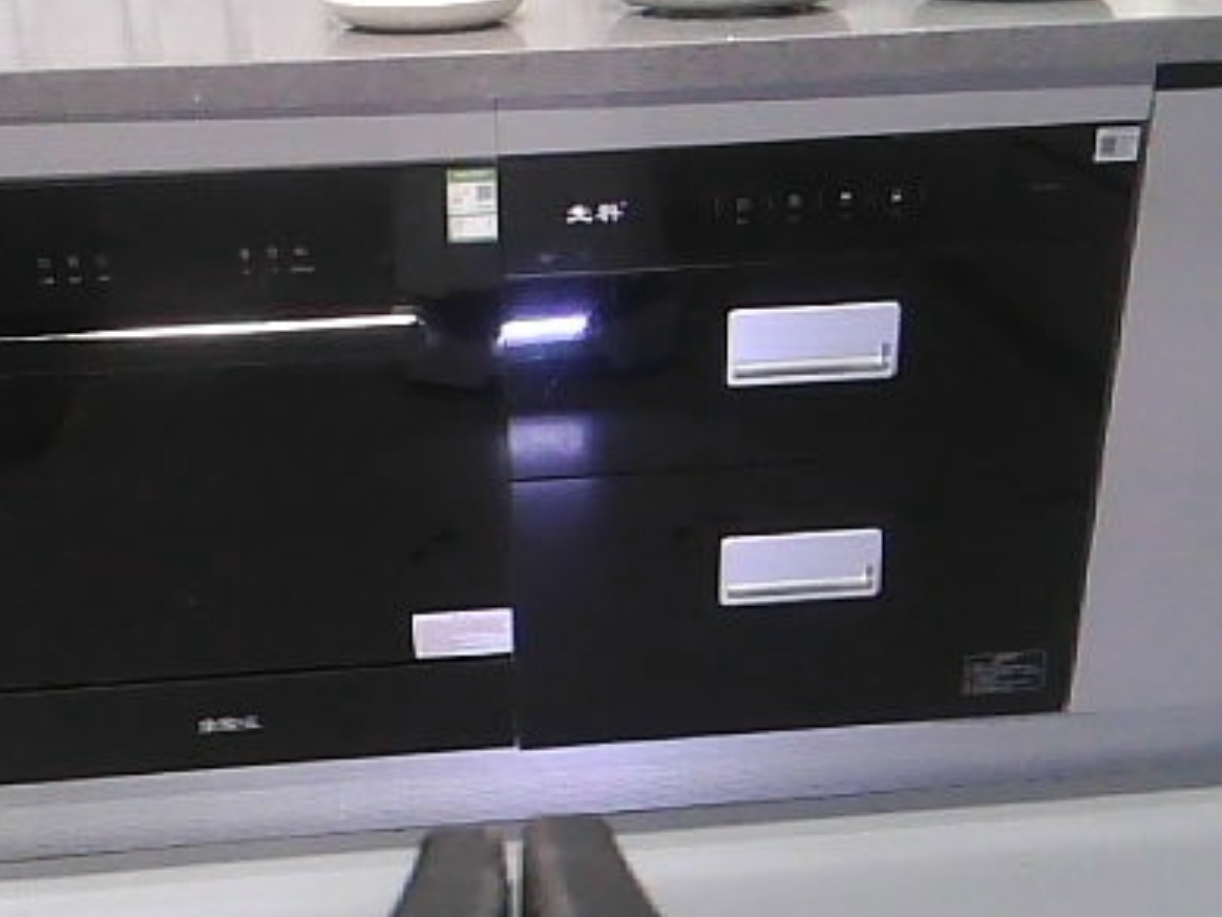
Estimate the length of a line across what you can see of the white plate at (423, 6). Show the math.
Physical span ≈ 17.7 cm
Opposite edges: (325, 6), (518, 6)
Span in the image = 518 − 325 = 193 px
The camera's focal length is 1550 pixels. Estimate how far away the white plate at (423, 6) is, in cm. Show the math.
Depth = focal length × physical span / span in the image = 1550 × 17.7 / 193 = 142.2 cm
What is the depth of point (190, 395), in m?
1.42
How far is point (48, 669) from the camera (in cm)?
152.8
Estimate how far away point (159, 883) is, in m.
1.60
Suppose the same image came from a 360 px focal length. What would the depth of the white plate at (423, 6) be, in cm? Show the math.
Depth = focal length × physical span / span in the image = 360 × 17.7 / 193 = 33.0 cm
